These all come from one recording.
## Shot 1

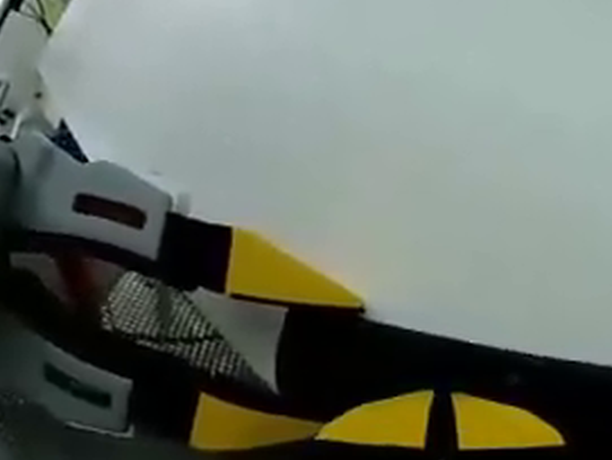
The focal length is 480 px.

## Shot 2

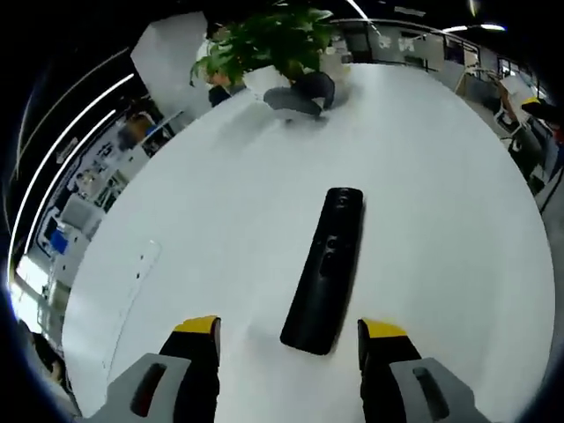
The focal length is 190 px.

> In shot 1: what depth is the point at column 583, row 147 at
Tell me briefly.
Maybe 13.4 centimeters.
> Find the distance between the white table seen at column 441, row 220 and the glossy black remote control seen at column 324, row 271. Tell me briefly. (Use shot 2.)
Close to 13.6 centimeters.
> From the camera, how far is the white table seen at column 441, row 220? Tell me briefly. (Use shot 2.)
Around 14.8 centimeters.
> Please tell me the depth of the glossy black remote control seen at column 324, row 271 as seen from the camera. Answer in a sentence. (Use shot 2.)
It's roughly 14.5 centimeters from the lens.
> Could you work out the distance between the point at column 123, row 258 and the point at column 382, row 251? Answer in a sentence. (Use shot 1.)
I'd say 9.3 centimeters.
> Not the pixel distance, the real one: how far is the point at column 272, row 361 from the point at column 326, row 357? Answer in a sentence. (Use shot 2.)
That's roughly 4.3 centimeters.
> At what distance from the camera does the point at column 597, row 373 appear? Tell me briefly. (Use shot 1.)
Close to 10.2 centimeters.
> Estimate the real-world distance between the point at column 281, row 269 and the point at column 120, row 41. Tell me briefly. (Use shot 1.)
Roughly 38.9 centimeters.
